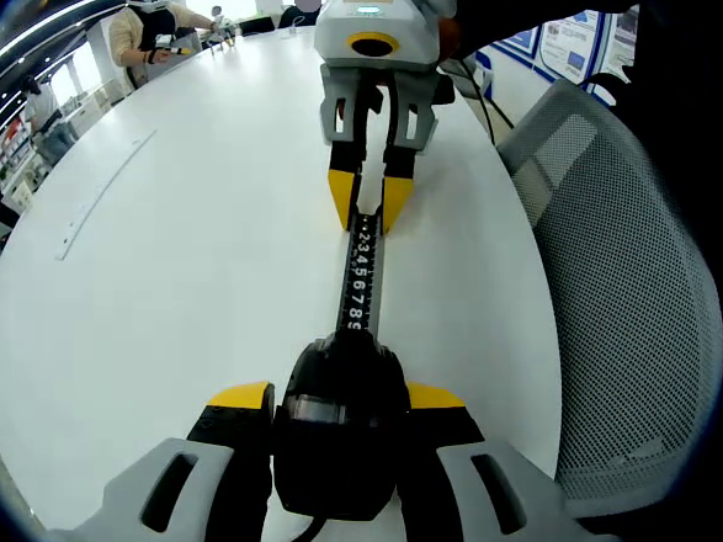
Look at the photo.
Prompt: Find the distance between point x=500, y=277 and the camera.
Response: Approximately 20.3 centimetres

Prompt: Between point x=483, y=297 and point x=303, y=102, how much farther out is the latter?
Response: Approximately 15.6 centimetres

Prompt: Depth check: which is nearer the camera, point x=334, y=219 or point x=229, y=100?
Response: Point x=334, y=219

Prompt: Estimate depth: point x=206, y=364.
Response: Approximately 15.3 centimetres

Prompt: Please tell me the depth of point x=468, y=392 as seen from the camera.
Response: Approximately 15.7 centimetres

